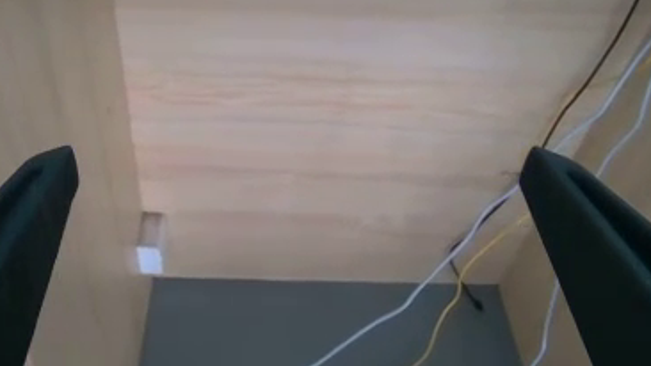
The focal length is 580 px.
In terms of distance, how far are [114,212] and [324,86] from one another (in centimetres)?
35.1

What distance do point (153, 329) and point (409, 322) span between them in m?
0.49

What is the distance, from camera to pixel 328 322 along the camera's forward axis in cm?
116.8

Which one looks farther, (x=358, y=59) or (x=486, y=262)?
(x=486, y=262)

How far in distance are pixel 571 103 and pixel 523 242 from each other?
1.077 feet

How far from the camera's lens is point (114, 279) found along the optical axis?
814 mm

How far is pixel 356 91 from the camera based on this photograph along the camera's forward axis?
902mm

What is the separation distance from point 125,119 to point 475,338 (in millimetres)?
776

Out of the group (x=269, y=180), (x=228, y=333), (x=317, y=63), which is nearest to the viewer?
(x=317, y=63)

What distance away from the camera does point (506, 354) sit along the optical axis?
1.18m

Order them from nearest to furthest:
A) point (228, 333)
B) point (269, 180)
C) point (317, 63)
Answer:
point (317, 63) < point (269, 180) < point (228, 333)

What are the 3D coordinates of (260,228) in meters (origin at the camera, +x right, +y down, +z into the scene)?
(-0.120, 0.085, 1.096)

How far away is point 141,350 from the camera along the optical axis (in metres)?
1.08

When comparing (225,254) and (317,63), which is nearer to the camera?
(317,63)

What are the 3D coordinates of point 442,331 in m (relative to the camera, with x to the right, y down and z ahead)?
(0.222, 0.289, 1.190)

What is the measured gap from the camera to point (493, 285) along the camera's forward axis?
1270mm

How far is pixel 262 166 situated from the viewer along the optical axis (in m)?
0.99

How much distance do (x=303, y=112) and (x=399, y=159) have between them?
0.19m

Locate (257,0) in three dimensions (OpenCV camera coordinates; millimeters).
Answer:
(-90, -236, 781)

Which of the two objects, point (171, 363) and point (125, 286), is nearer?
point (125, 286)

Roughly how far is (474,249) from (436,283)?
0.12 m

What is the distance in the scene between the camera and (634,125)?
0.91 meters

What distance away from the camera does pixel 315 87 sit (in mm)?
888
